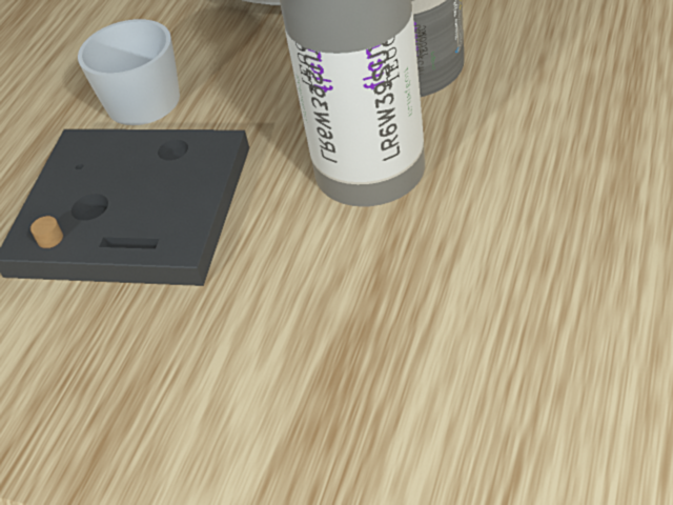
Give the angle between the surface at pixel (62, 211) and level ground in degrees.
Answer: 0 deg
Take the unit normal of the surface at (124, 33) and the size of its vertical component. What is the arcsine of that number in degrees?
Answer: 5 deg
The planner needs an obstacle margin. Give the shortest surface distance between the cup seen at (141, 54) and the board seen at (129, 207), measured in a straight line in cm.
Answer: 1.6 cm
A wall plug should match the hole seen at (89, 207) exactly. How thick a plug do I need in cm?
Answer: 1.9 cm
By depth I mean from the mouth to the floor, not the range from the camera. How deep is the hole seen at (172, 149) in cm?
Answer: 0.6 cm
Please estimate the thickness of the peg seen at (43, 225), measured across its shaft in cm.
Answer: 1.2 cm
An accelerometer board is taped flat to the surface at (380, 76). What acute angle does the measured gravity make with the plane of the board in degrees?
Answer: 0 deg
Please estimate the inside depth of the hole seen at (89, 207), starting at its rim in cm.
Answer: 0.9 cm
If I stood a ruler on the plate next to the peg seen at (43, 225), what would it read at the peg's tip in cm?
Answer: 0.9 cm
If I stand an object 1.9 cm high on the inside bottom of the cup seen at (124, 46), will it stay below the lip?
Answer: yes
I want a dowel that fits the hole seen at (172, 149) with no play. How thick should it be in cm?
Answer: 1.6 cm
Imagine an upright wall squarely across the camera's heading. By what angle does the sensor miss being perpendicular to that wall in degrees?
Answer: 43 deg
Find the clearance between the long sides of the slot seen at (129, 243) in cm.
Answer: 0.6 cm
